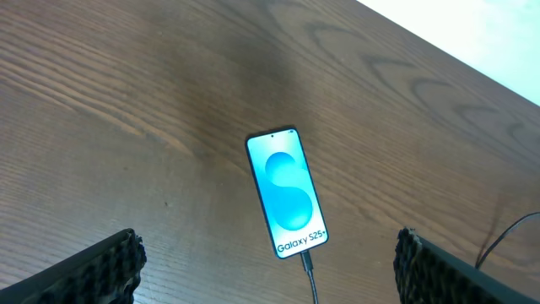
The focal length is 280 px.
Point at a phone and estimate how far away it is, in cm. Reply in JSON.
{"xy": [278, 161], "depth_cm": 36.0}
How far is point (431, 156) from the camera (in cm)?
45.1
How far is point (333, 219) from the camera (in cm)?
37.4
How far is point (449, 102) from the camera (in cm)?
49.0
